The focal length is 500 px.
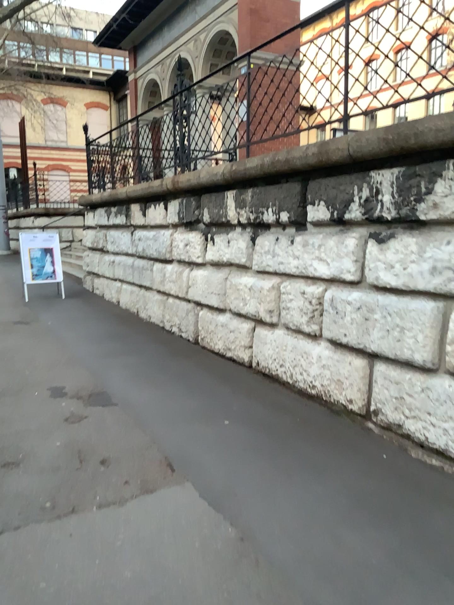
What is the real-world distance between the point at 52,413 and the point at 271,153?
2.74 meters

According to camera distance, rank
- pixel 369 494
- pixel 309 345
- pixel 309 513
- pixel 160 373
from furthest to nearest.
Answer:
pixel 160 373 → pixel 309 345 → pixel 369 494 → pixel 309 513

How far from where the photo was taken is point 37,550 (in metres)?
2.24

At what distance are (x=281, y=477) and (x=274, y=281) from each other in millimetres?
1941

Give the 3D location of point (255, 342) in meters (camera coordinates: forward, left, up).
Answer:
(4.64, -0.27, -0.43)

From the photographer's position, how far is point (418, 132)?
9.68 ft

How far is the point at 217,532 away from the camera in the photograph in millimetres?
2373

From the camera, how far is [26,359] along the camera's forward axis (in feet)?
16.4

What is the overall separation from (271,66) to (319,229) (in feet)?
5.46

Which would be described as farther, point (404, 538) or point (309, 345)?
point (309, 345)

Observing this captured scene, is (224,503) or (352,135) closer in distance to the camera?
(224,503)

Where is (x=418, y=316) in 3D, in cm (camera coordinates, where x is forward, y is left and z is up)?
(308, -118, -13)

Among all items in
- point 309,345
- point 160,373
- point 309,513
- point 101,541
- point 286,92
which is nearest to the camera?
point 101,541

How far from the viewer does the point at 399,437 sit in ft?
10.6

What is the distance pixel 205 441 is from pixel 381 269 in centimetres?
163

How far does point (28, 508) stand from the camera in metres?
2.58

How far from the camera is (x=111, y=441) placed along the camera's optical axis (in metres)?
3.31

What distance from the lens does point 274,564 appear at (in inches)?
85.0

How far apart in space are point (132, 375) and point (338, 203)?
2.37 metres

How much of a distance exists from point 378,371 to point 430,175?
1296 mm

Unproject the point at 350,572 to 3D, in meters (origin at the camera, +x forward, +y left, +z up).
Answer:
(2.11, -0.52, -1.16)

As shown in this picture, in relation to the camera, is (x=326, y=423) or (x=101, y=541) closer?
(x=101, y=541)

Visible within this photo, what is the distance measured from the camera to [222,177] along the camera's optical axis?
4.97 metres
